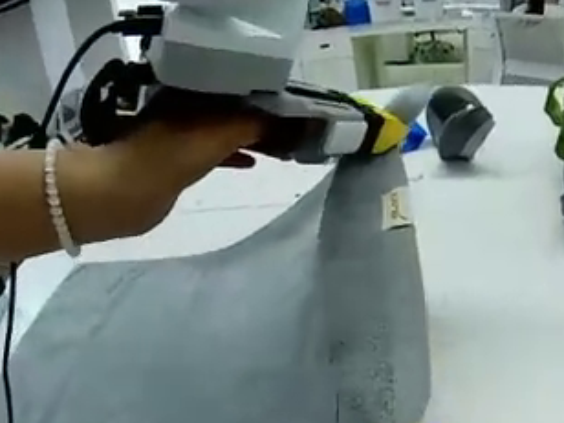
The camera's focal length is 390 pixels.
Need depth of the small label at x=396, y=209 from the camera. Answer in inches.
roughly 7.9 inches
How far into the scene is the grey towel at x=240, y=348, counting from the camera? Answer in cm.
roughly 38.4 centimeters
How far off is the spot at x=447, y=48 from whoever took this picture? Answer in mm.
roughly 4902 millimeters
